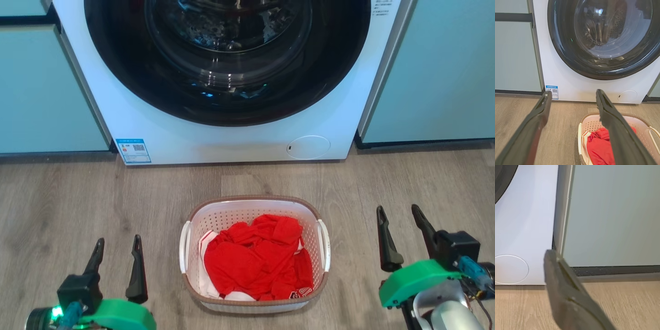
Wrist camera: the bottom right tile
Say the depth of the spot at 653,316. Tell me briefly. The estimated depth of the spot at 653,316 from the camera is 0.734 m.
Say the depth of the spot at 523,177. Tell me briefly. The estimated depth of the spot at 523,177 from the camera is 0.478 m.
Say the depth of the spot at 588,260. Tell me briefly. The estimated depth of the spot at 588,260 from the camera is 0.699 m.
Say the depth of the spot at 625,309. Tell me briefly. The estimated depth of the spot at 625,309 from the camera is 0.734 m.
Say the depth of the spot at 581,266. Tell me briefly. The estimated depth of the spot at 581,266 from the camera is 0.707 m.
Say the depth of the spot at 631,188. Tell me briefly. The estimated depth of the spot at 631,188 from the camera is 0.577 m.
